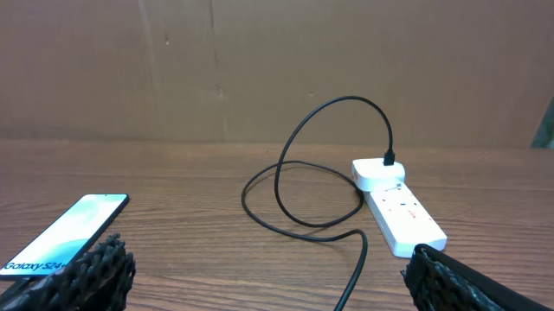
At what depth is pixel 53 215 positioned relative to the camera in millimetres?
415

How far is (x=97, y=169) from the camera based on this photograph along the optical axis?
1.773ft

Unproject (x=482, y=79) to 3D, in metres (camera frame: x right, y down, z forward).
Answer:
(0.393, -0.143, 0.527)

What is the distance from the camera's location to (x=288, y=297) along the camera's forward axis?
28.2 centimetres

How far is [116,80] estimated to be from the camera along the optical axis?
0.611 m

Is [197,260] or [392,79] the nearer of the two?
[197,260]

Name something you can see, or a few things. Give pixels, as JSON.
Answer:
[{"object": "thin black rubbery charger cable", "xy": [349, 98]}]

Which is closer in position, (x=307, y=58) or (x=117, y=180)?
(x=117, y=180)

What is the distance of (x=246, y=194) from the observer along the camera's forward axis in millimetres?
448

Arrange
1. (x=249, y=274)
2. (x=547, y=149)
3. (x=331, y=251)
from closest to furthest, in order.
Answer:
1. (x=249, y=274)
2. (x=331, y=251)
3. (x=547, y=149)

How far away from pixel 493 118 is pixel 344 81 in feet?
1.013

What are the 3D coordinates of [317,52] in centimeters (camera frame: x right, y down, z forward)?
(8.2, -19.6, 53.9)

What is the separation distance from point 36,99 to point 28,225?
16.04 inches

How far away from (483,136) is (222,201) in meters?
0.540

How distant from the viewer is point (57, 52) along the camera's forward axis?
0.599 meters

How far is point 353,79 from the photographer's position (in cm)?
55.3

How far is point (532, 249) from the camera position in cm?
32.7

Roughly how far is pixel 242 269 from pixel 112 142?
0.519m
